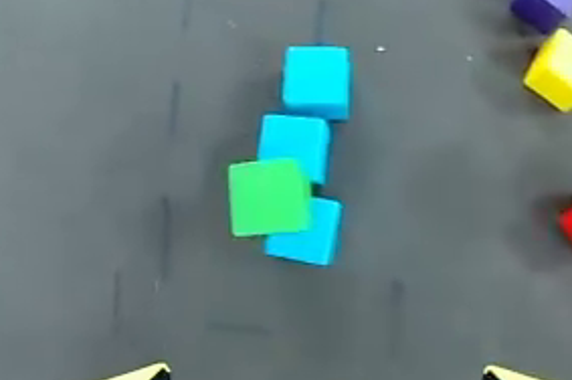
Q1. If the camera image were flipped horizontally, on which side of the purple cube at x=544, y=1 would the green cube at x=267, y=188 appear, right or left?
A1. right

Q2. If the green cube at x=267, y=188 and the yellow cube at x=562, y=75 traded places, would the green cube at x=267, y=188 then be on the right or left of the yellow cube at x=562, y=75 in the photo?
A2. right

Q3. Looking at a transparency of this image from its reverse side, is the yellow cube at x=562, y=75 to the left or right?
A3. left

